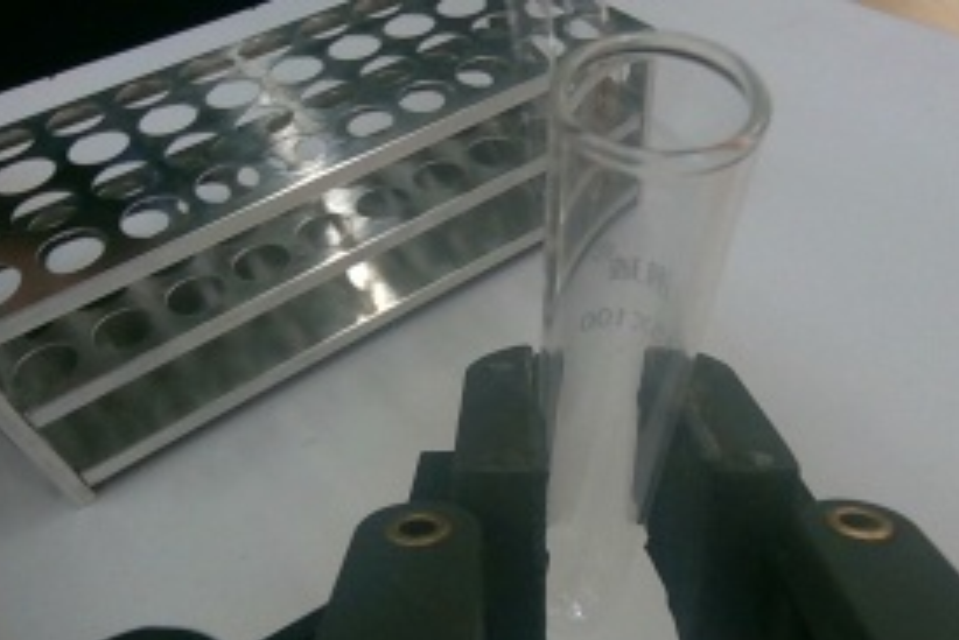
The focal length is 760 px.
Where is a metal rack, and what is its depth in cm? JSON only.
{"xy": [169, 236], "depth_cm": 20.8}
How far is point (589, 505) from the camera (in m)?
0.091
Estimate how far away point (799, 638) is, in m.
0.074
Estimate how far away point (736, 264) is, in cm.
29.4
